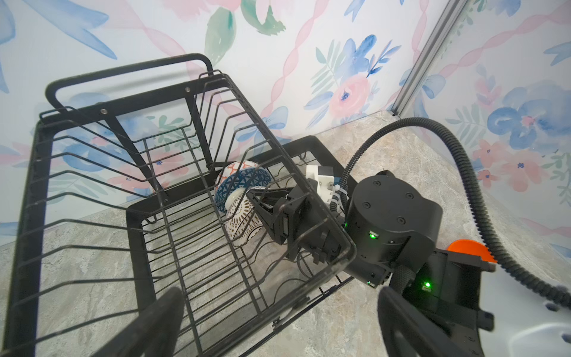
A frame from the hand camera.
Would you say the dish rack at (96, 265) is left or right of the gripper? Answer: Confirmed: left.
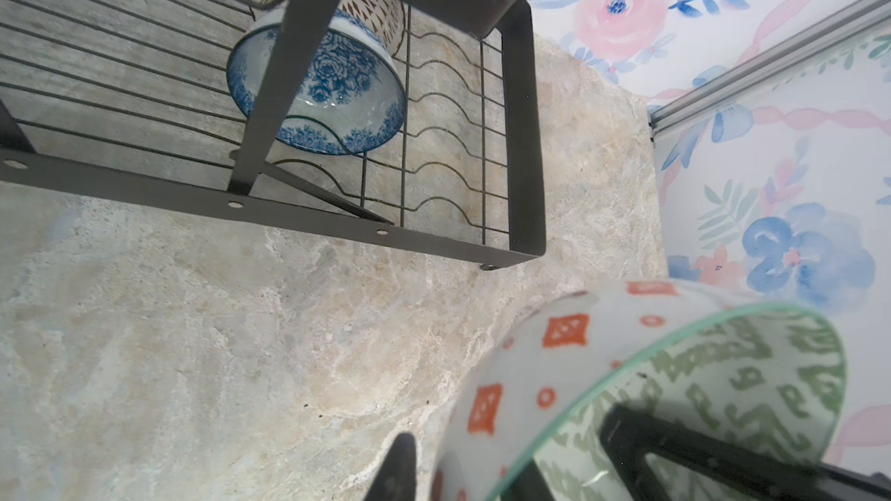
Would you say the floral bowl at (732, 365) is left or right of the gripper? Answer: Confirmed: right.
